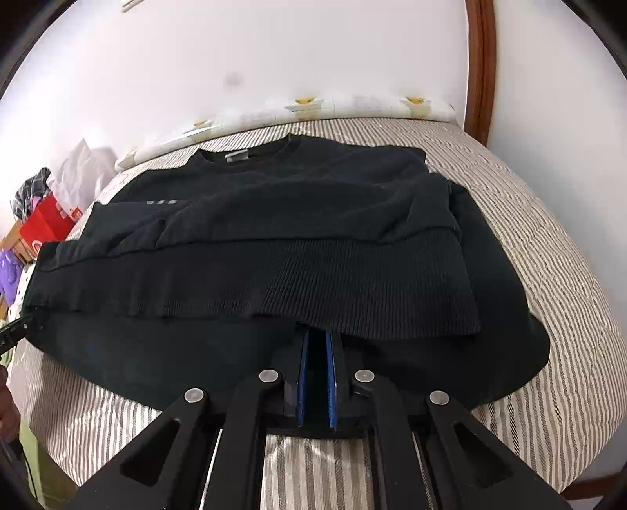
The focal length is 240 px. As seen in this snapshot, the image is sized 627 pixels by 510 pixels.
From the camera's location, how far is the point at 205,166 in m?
0.318

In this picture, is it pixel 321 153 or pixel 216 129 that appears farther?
pixel 216 129

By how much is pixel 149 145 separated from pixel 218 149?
28.0 centimetres

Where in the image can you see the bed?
(549, 243)

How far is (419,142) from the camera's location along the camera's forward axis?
0.365m

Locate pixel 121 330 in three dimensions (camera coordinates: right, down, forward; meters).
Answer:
(-0.130, 0.044, 0.116)

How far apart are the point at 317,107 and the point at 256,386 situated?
0.546 m

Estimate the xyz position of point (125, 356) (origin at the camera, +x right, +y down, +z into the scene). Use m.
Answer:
(-0.121, 0.058, 0.107)

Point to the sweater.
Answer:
(298, 243)

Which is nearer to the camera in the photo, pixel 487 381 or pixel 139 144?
pixel 487 381

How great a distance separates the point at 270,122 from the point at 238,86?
0.132 meters

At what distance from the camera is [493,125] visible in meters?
0.405

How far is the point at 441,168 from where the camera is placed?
29.3cm

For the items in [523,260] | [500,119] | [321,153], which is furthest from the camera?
[500,119]

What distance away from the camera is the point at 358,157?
10.23 inches

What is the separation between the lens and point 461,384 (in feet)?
0.292

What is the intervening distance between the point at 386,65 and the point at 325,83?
0.502 feet

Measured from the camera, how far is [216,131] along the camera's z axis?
0.490m

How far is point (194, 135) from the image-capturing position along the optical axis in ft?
1.590
